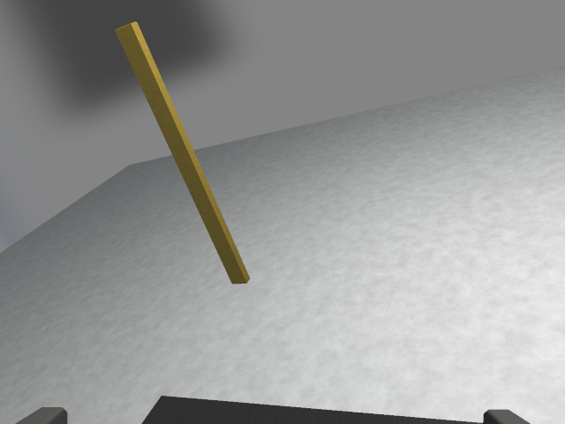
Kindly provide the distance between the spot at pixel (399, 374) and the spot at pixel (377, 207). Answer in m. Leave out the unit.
1.31

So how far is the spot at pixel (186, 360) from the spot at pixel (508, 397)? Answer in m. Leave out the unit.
1.30

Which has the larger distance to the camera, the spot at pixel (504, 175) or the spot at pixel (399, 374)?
spot at pixel (504, 175)

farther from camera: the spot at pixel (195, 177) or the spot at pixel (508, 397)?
spot at pixel (195, 177)

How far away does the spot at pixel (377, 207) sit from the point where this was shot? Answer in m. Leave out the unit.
2.82

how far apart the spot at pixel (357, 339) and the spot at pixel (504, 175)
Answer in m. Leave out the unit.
1.38

